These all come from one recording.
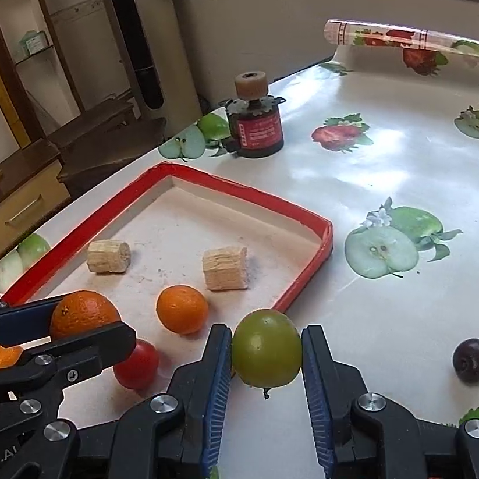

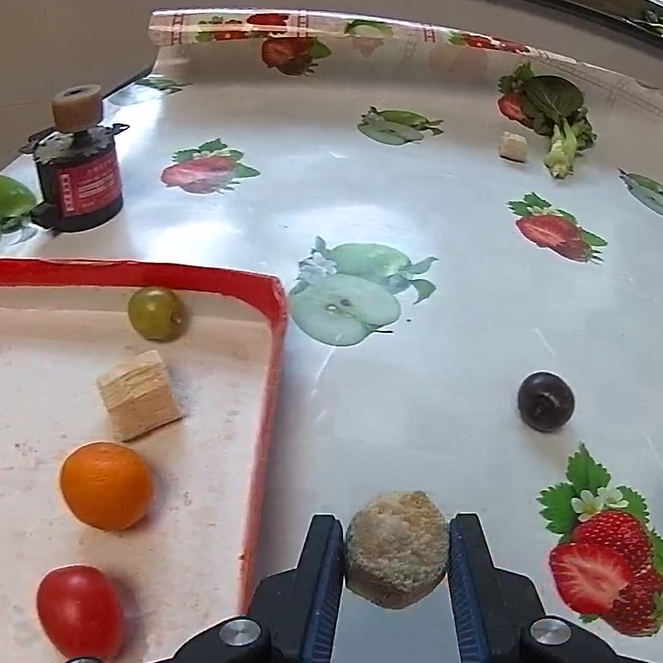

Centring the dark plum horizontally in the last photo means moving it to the left.
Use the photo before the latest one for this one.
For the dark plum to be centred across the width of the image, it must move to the left.
